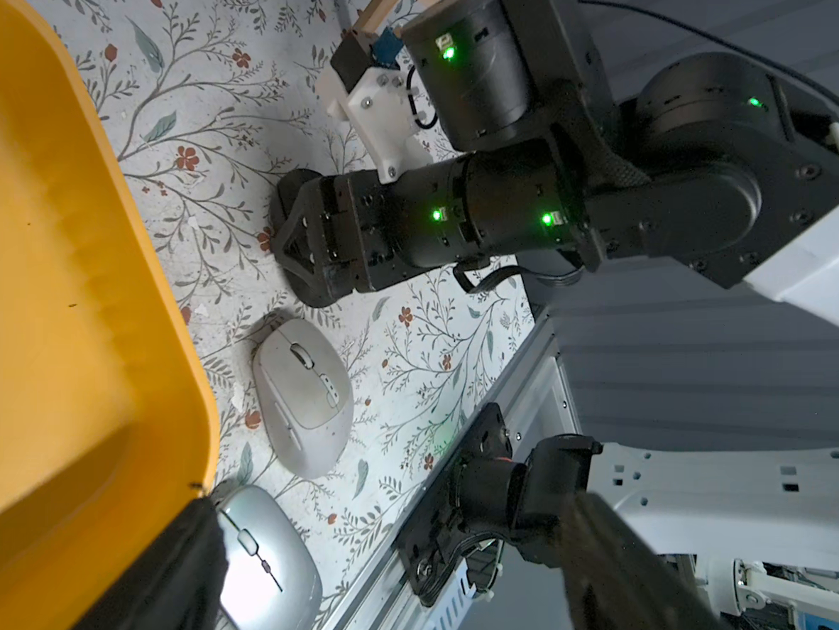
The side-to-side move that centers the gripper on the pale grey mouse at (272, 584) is seven centimetres to the left.
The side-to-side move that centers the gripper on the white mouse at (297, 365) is six centimetres to the left.
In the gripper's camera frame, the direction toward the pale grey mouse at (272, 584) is down.
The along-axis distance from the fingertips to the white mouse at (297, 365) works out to eighteen centimetres.
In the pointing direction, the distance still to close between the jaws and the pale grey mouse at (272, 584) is eleven centimetres.
